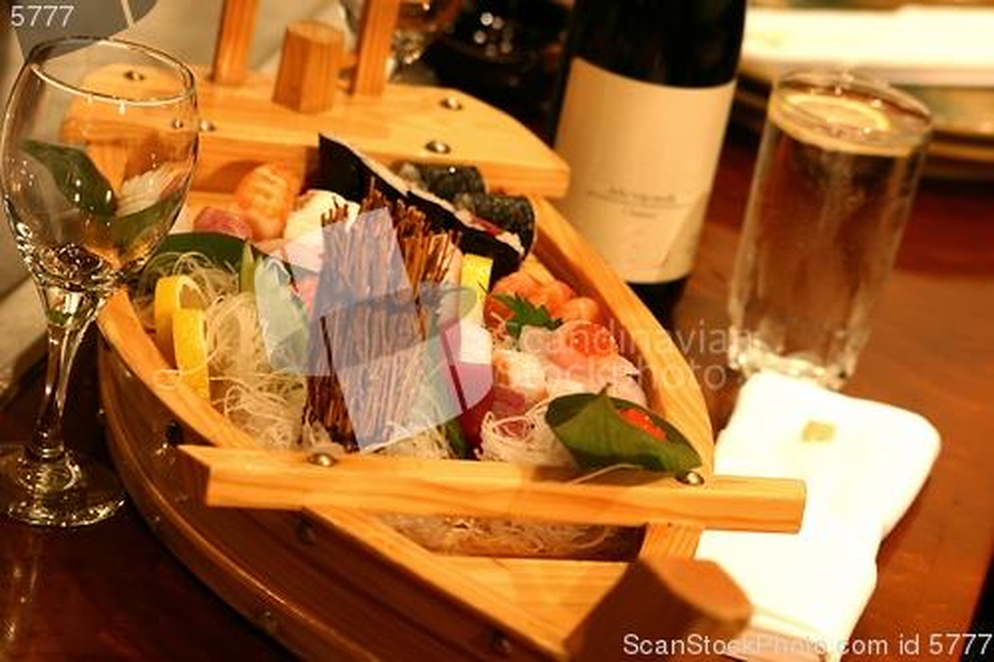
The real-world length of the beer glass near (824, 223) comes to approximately 0.151 meters.
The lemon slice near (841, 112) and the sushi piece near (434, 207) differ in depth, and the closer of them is the sushi piece.
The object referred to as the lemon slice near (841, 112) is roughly 0.056 meters long.
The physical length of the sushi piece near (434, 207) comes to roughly 0.101 meters.
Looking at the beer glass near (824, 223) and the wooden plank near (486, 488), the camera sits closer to the wooden plank.
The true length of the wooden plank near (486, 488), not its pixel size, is 0.217 meters.
